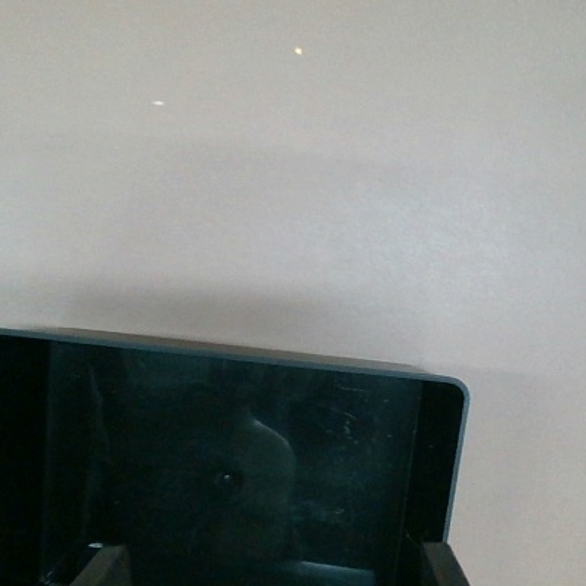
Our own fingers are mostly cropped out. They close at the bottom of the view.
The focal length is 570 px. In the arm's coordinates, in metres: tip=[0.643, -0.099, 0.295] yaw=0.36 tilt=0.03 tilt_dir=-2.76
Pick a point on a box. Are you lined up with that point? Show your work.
Box: at (272, 486)
Spot straight below the gripper: (306, 383)
Error right in the image ≈ -0.028 m
Error up in the image ≈ -0.087 m
Image right, in the arm's axes = (cos(yaw), sin(yaw)) = (cos(0.36), sin(0.36)) = (0.936, 0.352)
Image up, in the arm's axes = (-sin(yaw), cos(yaw)) = (-0.352, 0.936)
Move = error right * image right + error up * image up = -0.028 * (0.936, 0.352) + (-0.087) * (-0.352, 0.936) = (0.004, -0.091) m
New position = tip + move = (0.643, -0.099) + (0.004, -0.091) = (0.647, -0.190) m
Length of the move = sqrt(0.004^2 + (-0.091)^2) = 0.091 m
Lined up (within 0.02 m)? 0.091 >= 0.02, so no
